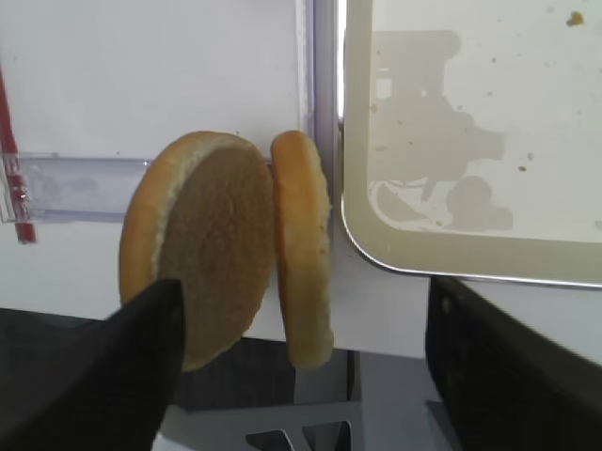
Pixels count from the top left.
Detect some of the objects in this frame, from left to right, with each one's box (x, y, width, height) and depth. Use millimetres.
- red stick: [0, 70, 37, 173]; 265 mm
- beige tray: [342, 0, 260, 286]; 196 mm

